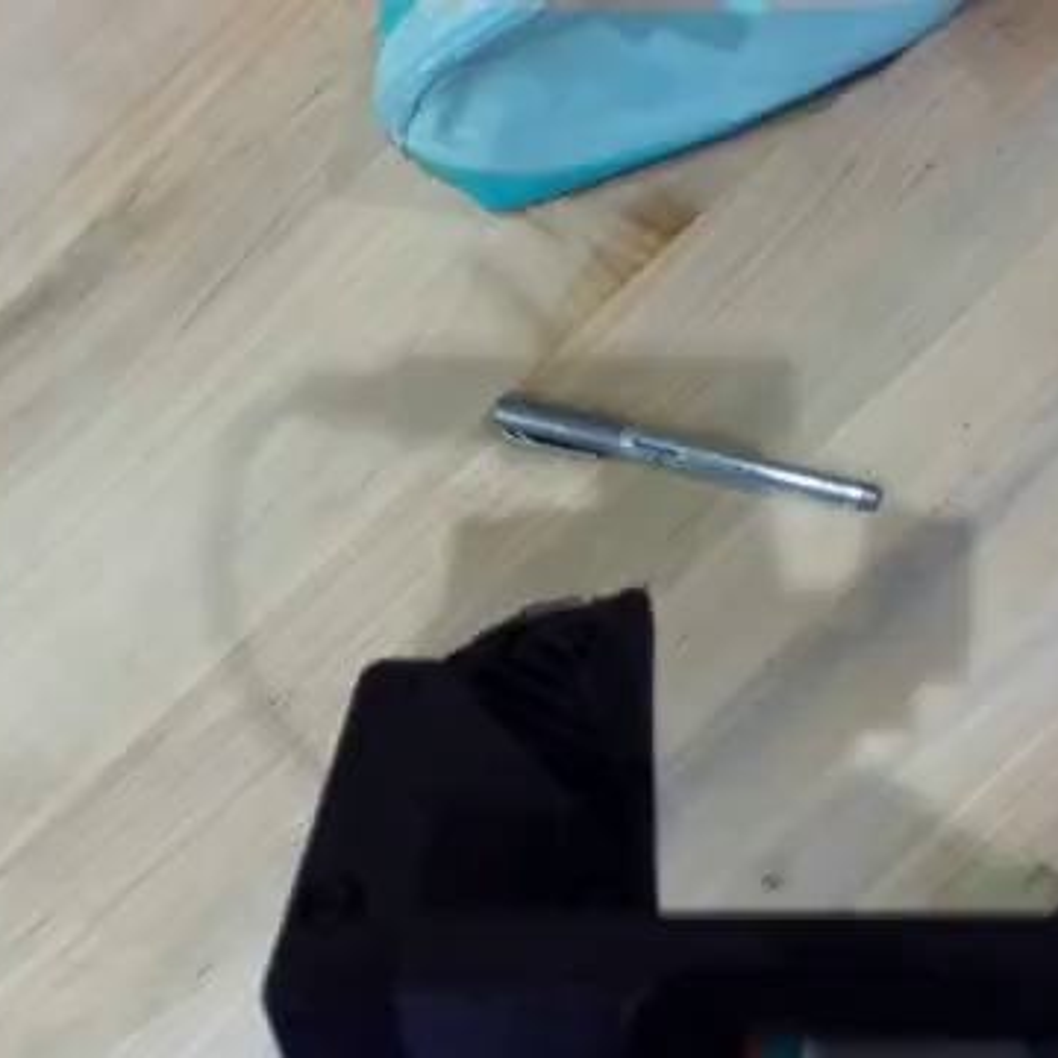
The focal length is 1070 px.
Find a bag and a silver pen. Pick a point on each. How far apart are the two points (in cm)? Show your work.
Bag: pixel (609, 89), depth ≈ 32.6 cm
Silver pen: pixel (683, 456), depth ≈ 38.2 cm
Offset across the image ≈ 11.0 cm
Depth offset = 38.2 - 32.6 = 5.6 cm
Distance = √(offset across the image² + depth offset²) = √(11.0² + 5.6²) = 12.3 cm
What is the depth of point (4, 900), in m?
0.378
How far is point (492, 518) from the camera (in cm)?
38.4
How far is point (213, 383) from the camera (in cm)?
37.2
